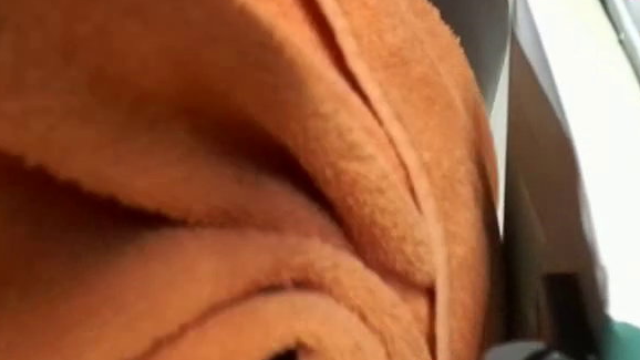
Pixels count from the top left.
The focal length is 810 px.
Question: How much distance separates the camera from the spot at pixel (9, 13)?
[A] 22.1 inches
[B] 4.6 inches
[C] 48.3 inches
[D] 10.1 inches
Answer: [B] 4.6 inches

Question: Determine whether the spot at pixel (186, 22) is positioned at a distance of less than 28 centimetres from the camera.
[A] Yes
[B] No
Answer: [A] Yes

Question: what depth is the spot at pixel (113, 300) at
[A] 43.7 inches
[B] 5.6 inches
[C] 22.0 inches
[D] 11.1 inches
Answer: [B] 5.6 inches

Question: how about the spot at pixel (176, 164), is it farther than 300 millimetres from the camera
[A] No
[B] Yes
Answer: [A] No

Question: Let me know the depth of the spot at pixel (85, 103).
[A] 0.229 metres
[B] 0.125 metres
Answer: [B] 0.125 metres

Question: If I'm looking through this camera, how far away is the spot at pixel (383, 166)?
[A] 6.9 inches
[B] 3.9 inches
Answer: [A] 6.9 inches

